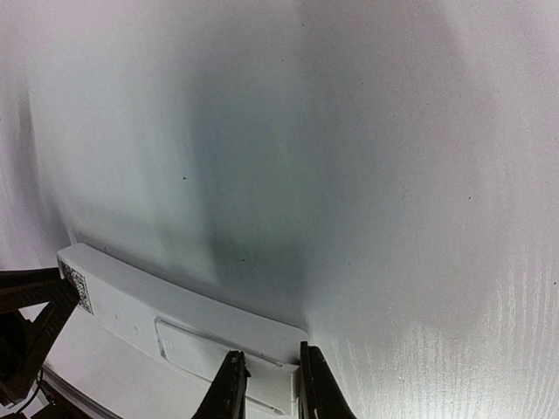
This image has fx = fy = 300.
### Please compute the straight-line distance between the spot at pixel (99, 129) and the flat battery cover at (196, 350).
They're about 0.110 m apart.

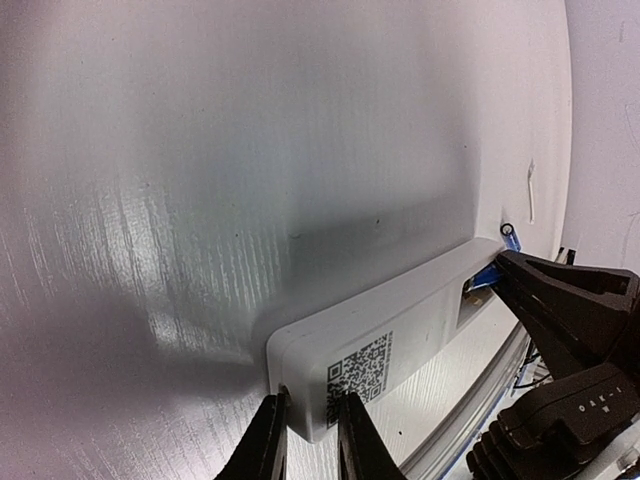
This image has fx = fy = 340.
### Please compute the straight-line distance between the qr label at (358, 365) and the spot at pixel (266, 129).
They're about 0.070 m apart.

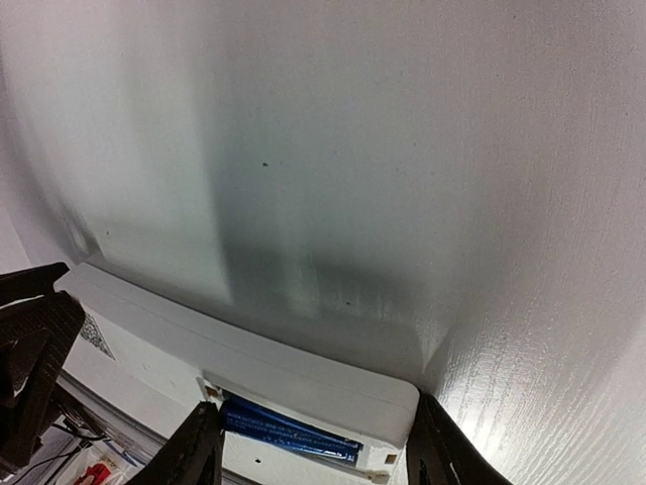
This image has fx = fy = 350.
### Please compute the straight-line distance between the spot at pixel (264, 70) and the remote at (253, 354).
They're about 0.071 m apart.

